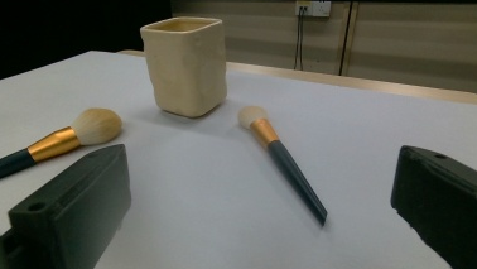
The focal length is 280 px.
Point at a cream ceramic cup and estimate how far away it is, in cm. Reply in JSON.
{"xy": [183, 39], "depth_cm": 29.3}
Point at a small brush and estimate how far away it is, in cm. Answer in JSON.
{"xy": [253, 120], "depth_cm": 31.4}
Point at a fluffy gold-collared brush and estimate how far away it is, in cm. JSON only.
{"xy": [94, 129], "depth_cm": 30.1}
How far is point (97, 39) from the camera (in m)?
1.200
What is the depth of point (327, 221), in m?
0.209
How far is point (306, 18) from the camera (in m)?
1.423
